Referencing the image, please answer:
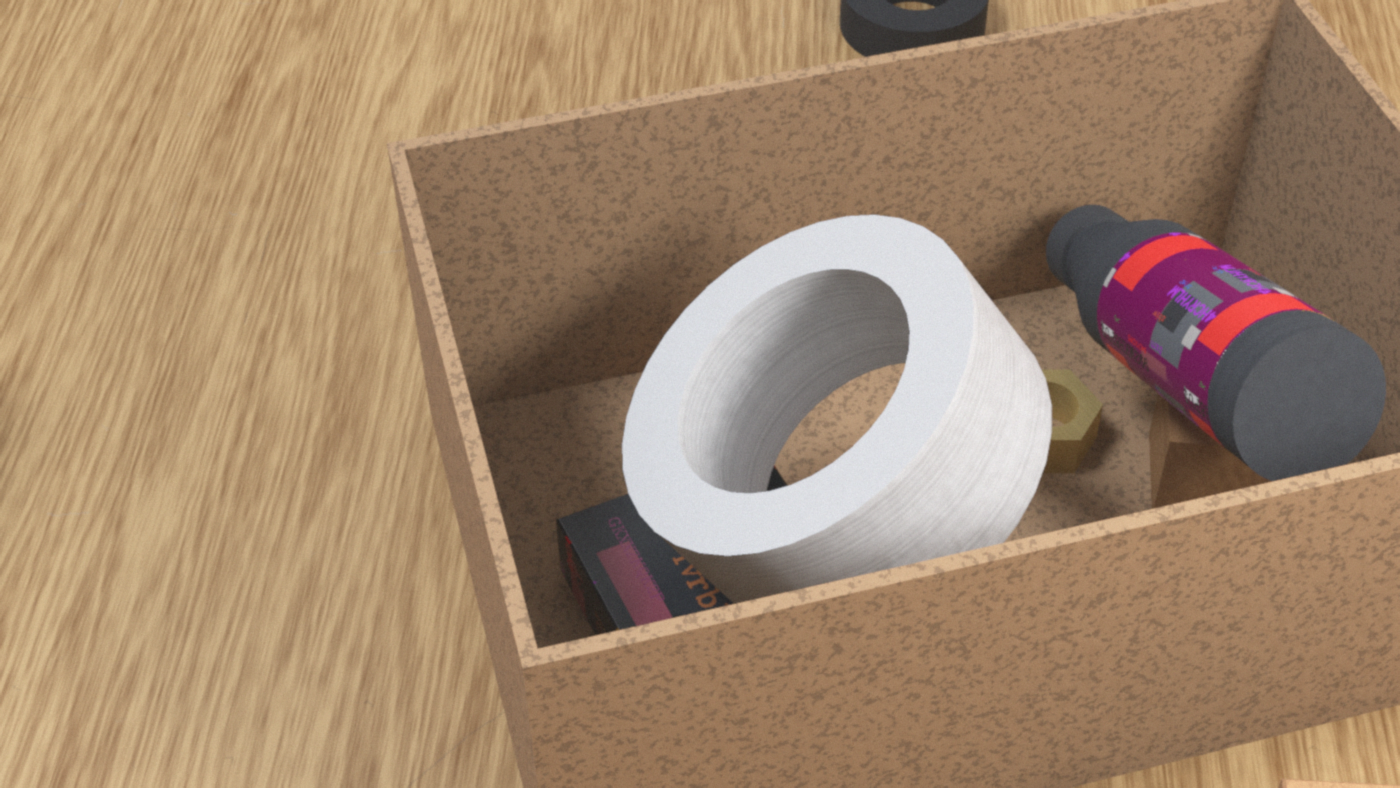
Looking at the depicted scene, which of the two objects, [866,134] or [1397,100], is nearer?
[866,134]

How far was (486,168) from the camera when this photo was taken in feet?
2.003

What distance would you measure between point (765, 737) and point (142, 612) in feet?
0.738

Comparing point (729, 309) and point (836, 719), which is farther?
point (729, 309)

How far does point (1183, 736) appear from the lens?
1.895 feet

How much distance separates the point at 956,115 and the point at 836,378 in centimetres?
10.2

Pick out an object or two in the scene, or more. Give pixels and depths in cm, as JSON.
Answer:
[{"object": "bottle", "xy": [1221, 341], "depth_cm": 55.7}]

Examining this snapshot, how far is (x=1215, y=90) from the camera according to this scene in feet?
2.203

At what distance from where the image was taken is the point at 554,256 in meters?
0.644

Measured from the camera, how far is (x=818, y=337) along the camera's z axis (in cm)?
59.9

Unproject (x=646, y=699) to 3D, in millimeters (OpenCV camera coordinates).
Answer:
(-13, 76, 490)

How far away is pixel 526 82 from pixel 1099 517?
1.015ft

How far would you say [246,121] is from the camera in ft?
2.612

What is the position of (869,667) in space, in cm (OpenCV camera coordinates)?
(4.3, 7.0, 50.7)

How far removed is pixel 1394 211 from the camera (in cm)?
61.0

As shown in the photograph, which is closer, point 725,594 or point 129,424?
point 725,594

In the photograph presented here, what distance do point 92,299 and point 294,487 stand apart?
126 mm

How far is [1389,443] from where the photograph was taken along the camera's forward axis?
0.641 metres
